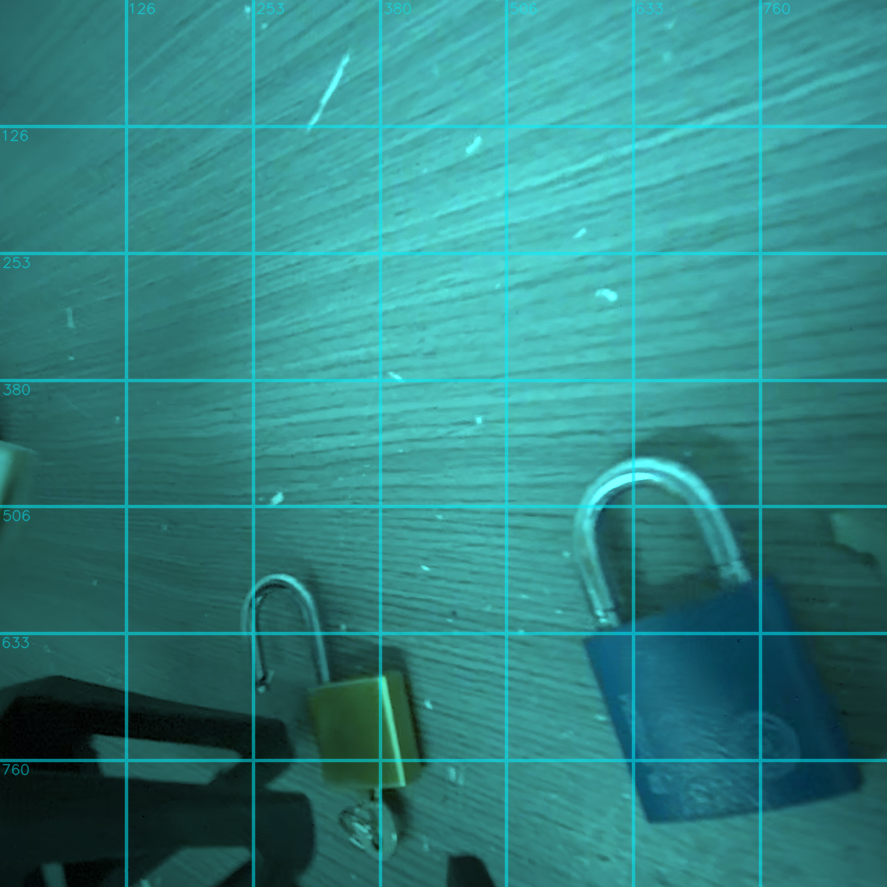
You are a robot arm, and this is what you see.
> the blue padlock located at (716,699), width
3.7 centimetres
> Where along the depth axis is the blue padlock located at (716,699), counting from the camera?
12.0 centimetres
